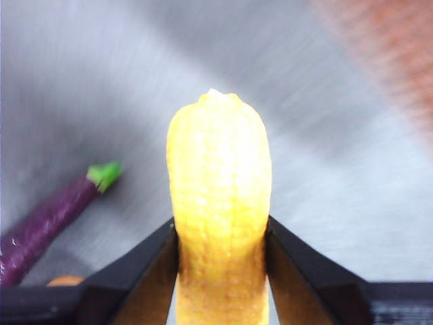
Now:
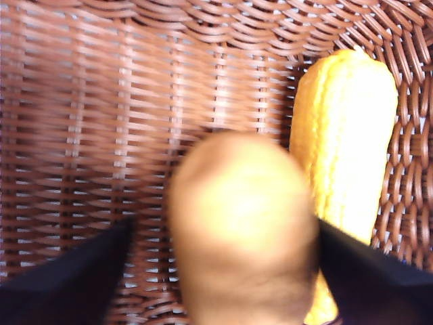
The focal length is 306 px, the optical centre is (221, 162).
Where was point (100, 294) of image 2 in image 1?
on the gripper
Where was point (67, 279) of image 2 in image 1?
on the gripper
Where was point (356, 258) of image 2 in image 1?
on the gripper
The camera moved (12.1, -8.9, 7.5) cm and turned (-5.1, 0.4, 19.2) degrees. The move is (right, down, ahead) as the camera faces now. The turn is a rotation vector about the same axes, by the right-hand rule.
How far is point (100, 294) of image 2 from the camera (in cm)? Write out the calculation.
In image 1: it moves with the camera, so can't triangulate
Depth by eye ≈ 9.5 cm
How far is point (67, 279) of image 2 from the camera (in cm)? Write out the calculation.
In image 1: it moves with the camera, so can't triangulate
Depth by eye ≈ 8.0 cm
